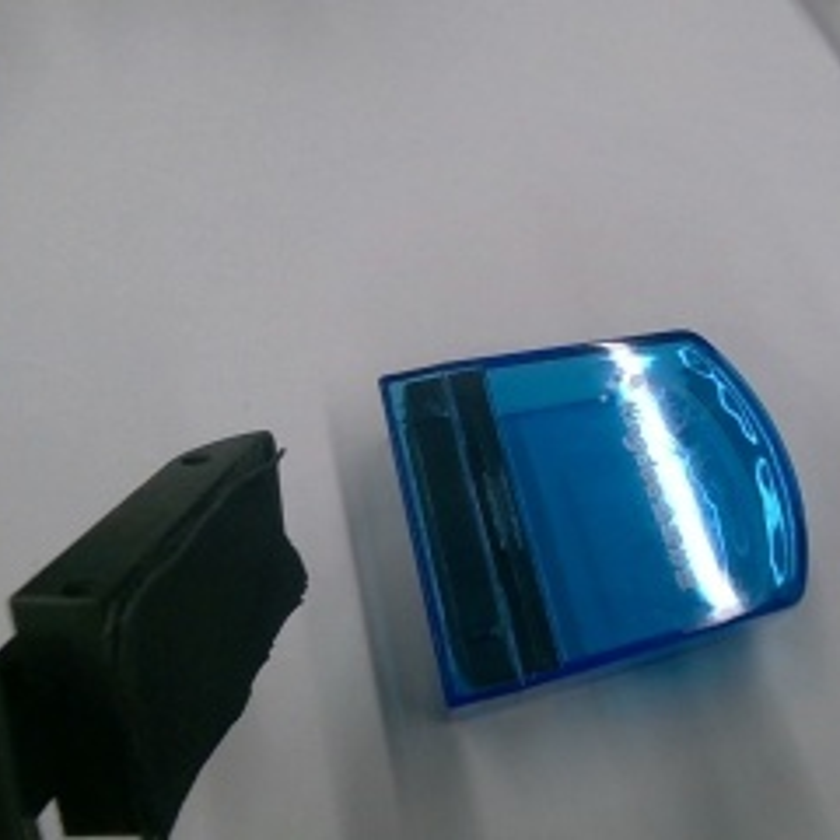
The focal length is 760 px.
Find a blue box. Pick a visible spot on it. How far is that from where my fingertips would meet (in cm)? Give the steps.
Where the fingertips would meet: pixel (587, 464), depth ~ 11.2 cm
Blue box: pixel (593, 509), depth ~ 11.0 cm
Ahead = object depth - fingertip depth = 11.0 - 11.2 = -0.2 cm
Right of the fingertips ~ 0.1 cm
Down from the fingertips ~ 0.6 cm
Straight-line distance = sqrt(ahead**2 + right**2 + down**2) = sqrt((-0.2)**2 + 0.1**2 + 0.6**2) = 0.6 cm
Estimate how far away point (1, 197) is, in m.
0.154
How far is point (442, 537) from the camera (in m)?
0.107
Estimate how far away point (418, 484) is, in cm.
11.0
